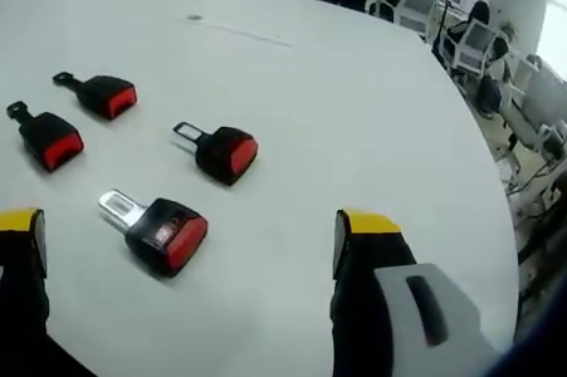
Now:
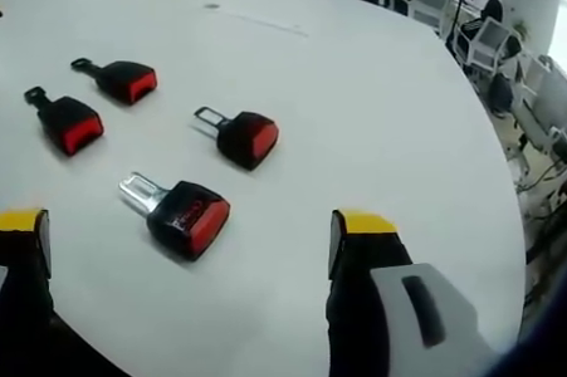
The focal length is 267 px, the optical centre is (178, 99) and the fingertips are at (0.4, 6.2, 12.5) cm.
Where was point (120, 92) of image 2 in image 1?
[100, 107]
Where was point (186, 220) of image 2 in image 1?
[163, 237]
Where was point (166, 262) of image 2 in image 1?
[145, 277]
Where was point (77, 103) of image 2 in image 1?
[57, 119]
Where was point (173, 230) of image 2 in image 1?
[150, 248]
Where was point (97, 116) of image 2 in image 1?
[77, 132]
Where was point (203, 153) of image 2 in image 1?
[181, 169]
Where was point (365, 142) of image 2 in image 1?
[348, 152]
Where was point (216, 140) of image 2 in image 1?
[195, 155]
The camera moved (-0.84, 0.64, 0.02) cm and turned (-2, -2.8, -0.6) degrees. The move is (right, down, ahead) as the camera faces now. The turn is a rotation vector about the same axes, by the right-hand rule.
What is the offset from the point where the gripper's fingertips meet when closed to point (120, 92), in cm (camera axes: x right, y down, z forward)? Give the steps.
In image 1: (100, 107)
Lens distortion: small
Corrected for the turn = (100, 107) rotated by (2, 2.8, 0.6) degrees = (114, 97)
Shift in x = 114 - 120 = -6 px, too small to triangulate
Depth ~ 32.4 cm
Right of the camera ~ -7.2 cm
Down from the camera ~ -0.9 cm
Offset = (right, down, depth) - fingertips = (-7.2, -0.9, 32.4) - (0.4, 6.2, 12.5) = (-7.6, -7.1, 19.9) cm
Between the fingers? no
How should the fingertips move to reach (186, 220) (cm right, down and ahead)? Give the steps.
In image 1: (163, 237)
Lens distortion: too large to triangulate
Depth ~ 17.1 cm
Right of the camera ~ 0.6 cm
Down from the camera ~ 8.4 cm
Offset = (right, down, depth) - fingertips = (0.6, 8.4, 17.1) - (0.4, 6.2, 12.5) = (0.2, 2.2, 4.6) cm
Between the fingers? no
